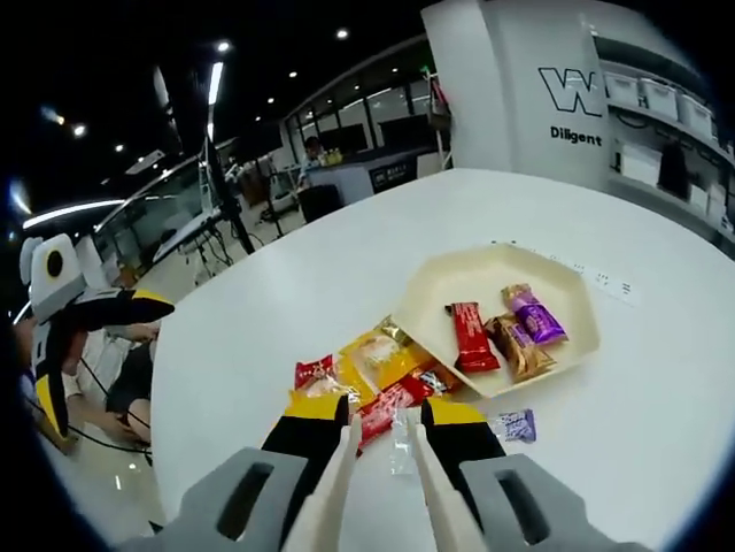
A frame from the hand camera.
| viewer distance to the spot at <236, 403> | 20.9 cm |
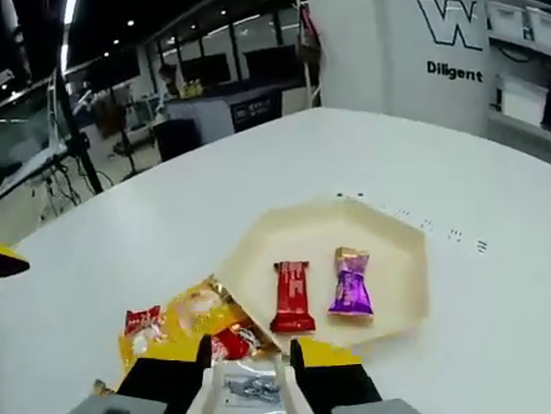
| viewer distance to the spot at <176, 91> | 264.9 cm |
